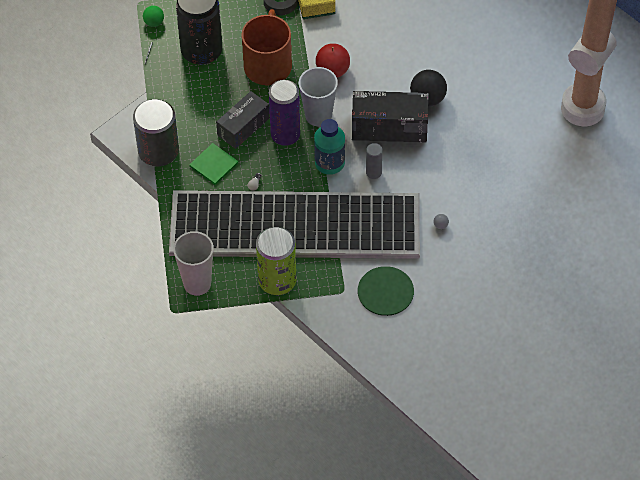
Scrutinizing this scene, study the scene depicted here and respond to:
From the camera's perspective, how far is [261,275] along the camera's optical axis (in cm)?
355.4

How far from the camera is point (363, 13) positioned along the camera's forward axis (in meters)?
3.920

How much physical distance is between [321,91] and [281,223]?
278mm

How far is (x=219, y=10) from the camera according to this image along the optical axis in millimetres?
3777

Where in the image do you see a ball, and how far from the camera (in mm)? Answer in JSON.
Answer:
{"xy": [153, 16], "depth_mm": 3875}

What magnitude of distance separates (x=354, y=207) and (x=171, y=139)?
344 mm

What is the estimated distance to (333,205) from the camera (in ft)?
12.035

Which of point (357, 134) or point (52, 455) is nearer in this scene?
point (357, 134)

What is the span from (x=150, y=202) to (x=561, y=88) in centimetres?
109.3

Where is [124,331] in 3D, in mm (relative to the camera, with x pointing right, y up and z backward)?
(-407, -190, -4360)

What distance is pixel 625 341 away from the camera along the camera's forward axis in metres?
3.536

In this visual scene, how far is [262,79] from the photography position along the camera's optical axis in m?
3.818

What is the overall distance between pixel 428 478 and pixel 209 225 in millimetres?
831

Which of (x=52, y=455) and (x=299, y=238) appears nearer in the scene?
(x=299, y=238)

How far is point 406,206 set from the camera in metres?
3.666

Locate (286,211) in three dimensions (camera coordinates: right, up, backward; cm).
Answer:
(-5.9, 5.0, -366.4)

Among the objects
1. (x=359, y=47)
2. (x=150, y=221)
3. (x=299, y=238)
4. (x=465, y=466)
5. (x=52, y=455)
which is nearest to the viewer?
(x=465, y=466)

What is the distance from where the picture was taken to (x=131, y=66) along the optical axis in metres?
4.731
